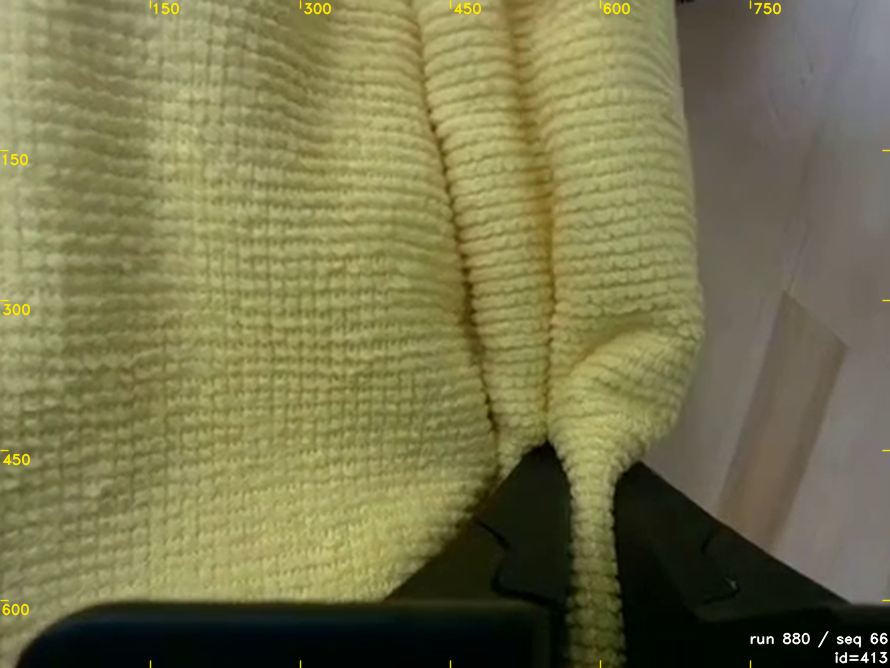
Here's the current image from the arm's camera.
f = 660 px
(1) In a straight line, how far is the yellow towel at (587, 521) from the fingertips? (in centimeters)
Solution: 2.4 cm
